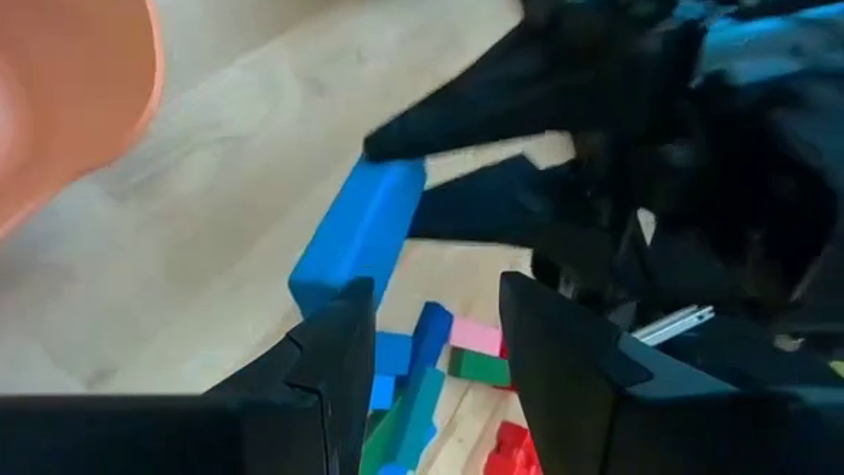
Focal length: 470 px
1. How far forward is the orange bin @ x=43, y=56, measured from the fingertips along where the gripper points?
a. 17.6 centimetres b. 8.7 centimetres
b
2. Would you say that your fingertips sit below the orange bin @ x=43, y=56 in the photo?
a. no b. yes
b
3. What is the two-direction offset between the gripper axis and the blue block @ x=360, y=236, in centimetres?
Left by 1.7 centimetres / up by 1.0 centimetres.
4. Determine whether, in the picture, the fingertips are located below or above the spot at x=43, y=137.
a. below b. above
a
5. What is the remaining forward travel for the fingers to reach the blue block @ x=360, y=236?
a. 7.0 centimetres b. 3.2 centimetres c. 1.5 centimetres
c
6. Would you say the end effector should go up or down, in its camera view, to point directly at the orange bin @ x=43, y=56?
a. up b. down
a
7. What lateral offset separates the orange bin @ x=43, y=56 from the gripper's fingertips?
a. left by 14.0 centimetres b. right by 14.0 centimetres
a
